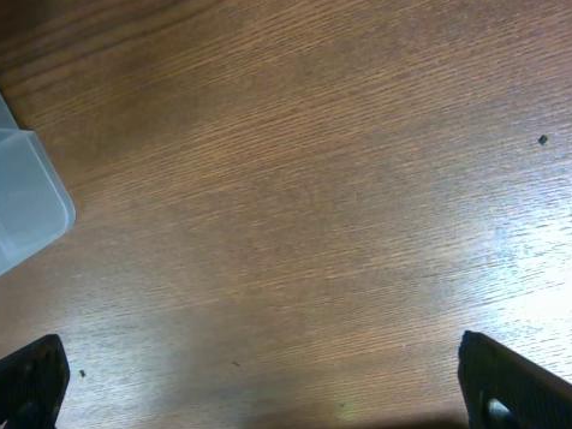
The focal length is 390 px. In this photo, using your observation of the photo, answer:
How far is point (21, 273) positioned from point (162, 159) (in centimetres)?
15.4

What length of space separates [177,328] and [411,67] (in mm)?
232

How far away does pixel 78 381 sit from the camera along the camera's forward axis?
30.7cm

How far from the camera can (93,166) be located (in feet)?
0.843

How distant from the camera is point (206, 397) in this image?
0.295 meters

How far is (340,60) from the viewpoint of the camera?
225 millimetres

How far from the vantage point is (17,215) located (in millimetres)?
272

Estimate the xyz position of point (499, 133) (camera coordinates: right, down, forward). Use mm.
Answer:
(118, -45, 227)

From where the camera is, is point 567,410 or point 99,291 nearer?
point 567,410

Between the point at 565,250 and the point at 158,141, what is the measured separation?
255mm

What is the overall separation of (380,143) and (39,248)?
254mm

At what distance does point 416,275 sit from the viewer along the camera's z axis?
9.97 inches

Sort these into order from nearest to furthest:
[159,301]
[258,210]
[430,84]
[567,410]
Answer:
[567,410]
[430,84]
[258,210]
[159,301]

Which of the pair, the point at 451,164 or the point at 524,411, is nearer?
the point at 524,411

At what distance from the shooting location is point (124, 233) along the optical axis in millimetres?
268

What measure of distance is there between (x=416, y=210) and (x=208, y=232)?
13.3 centimetres

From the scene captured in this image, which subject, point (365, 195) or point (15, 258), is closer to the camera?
point (365, 195)

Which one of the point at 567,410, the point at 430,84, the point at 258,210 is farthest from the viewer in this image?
the point at 258,210

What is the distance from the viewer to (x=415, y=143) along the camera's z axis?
23.3cm

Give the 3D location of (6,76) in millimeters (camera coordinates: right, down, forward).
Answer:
(-189, -94, 247)

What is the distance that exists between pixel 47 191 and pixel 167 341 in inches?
5.52

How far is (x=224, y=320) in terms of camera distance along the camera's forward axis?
0.907ft

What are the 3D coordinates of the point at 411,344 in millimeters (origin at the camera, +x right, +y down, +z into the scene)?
(83, 86, 265)
